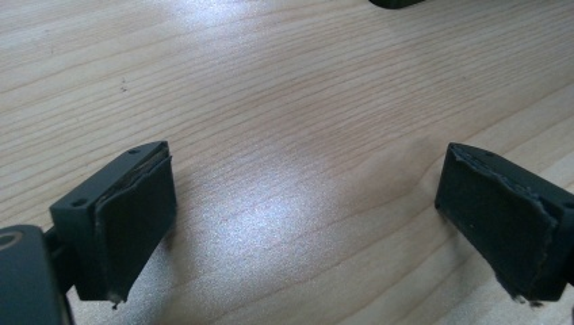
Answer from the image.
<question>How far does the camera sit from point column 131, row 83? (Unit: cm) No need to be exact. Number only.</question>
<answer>12</answer>
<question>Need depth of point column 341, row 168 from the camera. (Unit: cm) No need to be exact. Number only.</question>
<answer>10</answer>
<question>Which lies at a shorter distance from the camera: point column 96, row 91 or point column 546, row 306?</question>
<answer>point column 546, row 306</answer>
